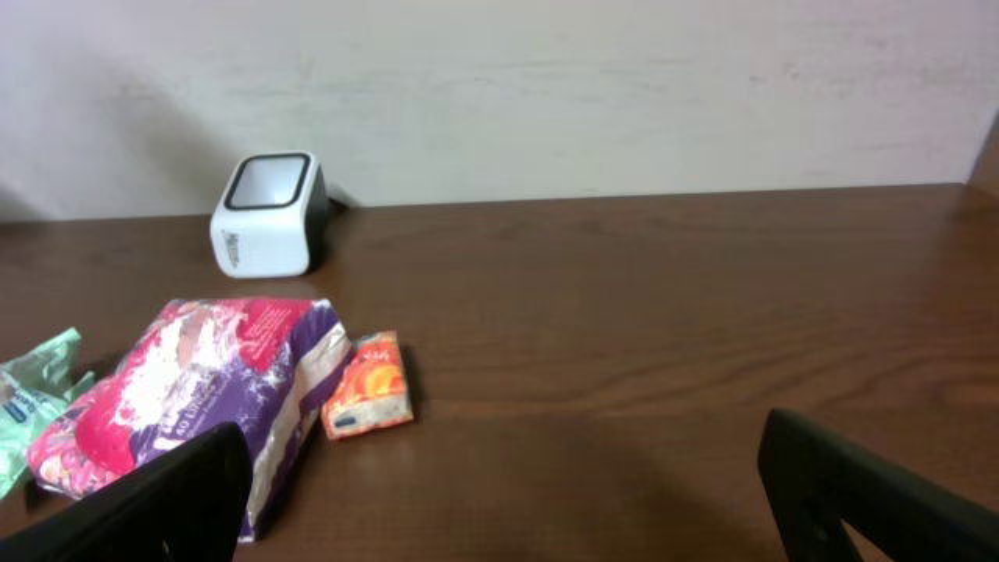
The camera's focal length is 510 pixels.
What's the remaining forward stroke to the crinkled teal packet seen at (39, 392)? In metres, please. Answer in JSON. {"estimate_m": 0.157}
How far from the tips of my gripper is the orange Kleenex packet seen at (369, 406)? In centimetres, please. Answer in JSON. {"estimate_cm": 21.8}
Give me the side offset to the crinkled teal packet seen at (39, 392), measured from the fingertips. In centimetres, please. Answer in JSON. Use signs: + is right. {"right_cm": -25.7}
